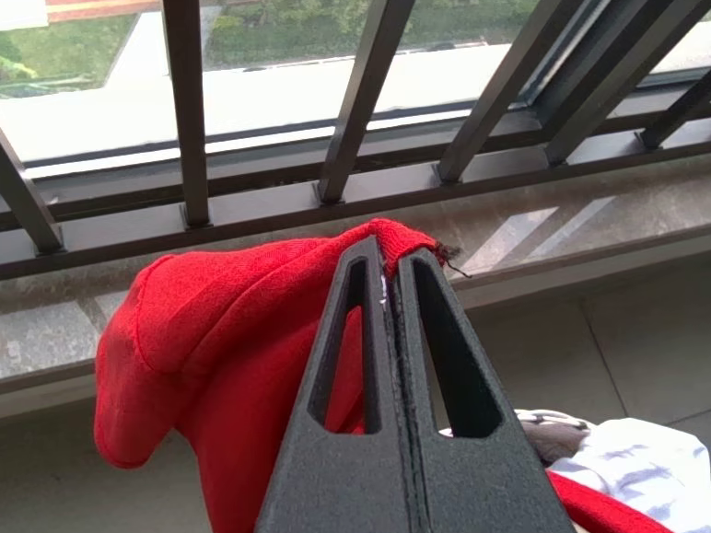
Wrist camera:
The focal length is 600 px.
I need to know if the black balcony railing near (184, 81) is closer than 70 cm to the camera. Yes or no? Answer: Yes.
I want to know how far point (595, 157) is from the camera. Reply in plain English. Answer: The distance between the lens and point (595, 157) is 68.6 cm.
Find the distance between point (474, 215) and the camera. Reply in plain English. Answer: The camera is separated from point (474, 215) by 68.9 cm.
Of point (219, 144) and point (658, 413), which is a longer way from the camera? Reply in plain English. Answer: Of the pair point (219, 144) and point (658, 413), the one farther out is point (658, 413).
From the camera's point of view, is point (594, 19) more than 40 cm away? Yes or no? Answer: Yes.
